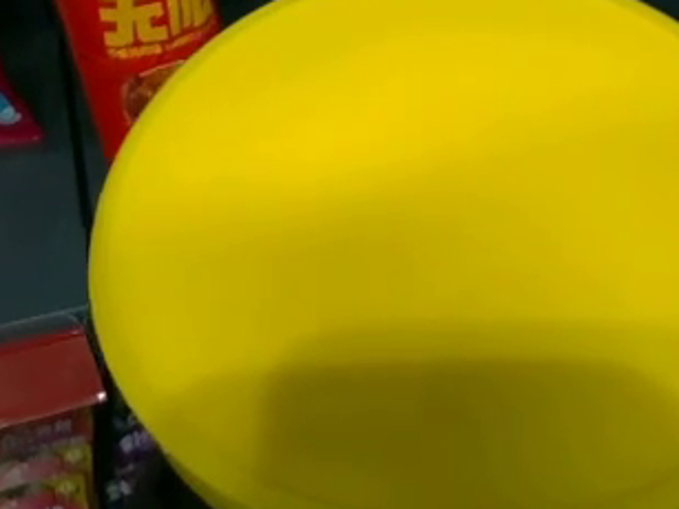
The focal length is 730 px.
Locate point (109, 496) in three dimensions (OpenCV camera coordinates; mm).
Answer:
(-222, 238, 697)

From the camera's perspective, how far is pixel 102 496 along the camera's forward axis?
2.291ft

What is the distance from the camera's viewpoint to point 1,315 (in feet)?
1.14

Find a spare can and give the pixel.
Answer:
(465, 264)

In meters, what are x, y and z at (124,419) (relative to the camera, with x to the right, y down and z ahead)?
(-0.221, 0.174, 0.753)

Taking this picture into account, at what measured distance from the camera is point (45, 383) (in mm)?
343

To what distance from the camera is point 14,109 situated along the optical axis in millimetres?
439

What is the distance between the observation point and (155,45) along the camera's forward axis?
31.3 cm

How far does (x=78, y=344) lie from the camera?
342 mm

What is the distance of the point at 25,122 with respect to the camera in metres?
0.44

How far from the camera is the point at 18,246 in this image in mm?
382
